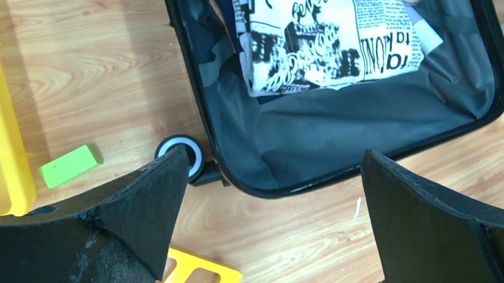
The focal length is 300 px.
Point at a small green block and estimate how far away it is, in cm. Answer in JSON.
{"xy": [69, 165], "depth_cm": 31.3}
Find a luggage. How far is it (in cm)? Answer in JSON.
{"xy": [289, 143], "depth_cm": 37.8}
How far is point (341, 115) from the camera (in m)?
0.402
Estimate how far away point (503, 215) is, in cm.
7.4
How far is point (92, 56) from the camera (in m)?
0.356
